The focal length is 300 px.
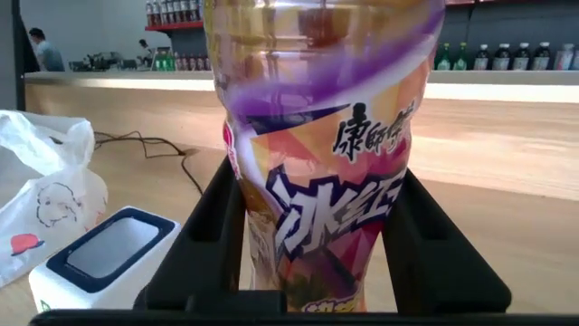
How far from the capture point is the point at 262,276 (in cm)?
11.3

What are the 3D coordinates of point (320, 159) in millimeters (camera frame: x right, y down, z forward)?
(8, -1, 74)

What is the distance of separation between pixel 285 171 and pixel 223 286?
1.25 inches

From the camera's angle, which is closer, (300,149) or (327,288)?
(300,149)

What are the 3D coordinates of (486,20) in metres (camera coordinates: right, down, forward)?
(1.093, -0.800, 1.605)

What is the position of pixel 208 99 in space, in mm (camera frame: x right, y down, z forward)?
(-173, -145, 645)

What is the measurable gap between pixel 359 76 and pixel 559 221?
46.3 cm

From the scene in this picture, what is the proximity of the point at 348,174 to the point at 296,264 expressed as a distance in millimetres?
39

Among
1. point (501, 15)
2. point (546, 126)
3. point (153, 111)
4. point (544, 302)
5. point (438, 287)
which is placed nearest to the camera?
point (438, 287)

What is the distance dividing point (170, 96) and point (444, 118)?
0.575 metres

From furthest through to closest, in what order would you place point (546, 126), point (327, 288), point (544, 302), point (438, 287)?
point (546, 126), point (544, 302), point (327, 288), point (438, 287)

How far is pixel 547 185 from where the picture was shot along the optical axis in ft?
1.346

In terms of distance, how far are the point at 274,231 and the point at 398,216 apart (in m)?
0.038

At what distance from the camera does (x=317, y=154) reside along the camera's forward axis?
7.3cm

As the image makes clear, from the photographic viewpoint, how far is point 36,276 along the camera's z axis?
0.848 ft

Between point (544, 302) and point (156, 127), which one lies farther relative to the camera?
point (156, 127)

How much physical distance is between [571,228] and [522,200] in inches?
2.64

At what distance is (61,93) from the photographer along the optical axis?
2.856ft

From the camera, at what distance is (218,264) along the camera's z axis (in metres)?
0.073

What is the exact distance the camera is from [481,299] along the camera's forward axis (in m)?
0.063

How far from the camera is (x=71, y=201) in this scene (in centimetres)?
38.9

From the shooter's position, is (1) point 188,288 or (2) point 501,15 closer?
(1) point 188,288

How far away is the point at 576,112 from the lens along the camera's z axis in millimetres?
359
